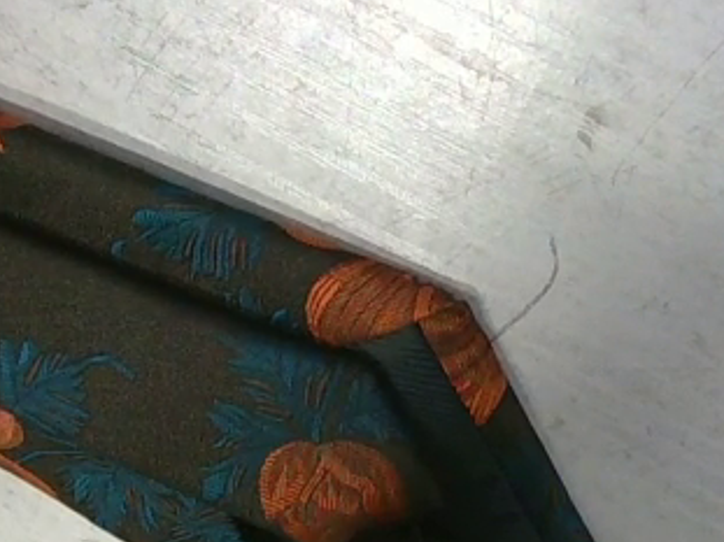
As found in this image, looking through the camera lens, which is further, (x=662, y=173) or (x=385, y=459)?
(x=385, y=459)

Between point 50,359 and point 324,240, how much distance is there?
4.8cm

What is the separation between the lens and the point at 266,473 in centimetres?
13.3

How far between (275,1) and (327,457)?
2.38 inches

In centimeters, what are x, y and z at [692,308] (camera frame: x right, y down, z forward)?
(4.0, 0.4, 11.0)

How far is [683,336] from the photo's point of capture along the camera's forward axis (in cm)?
11.2

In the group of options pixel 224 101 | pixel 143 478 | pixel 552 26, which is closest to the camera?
pixel 552 26

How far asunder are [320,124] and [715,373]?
0.192 ft

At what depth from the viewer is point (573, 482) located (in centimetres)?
12.9

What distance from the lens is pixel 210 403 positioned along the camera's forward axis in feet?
0.436

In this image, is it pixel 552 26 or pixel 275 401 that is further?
pixel 275 401

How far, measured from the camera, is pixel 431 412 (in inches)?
4.91

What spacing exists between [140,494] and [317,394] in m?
0.045

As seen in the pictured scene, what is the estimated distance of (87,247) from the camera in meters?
0.134

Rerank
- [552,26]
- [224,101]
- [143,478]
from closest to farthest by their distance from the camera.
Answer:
[552,26]
[224,101]
[143,478]

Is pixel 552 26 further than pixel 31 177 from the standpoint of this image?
No

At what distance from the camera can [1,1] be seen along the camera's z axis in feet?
0.414

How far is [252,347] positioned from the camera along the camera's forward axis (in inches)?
5.02

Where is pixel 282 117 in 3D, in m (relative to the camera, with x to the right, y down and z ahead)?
(-0.010, -0.019, 0.118)

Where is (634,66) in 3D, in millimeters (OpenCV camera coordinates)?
(29, -22, 99)

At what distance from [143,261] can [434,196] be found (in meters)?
0.043

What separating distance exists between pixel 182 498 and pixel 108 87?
0.065m

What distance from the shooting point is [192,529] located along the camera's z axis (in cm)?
15.2
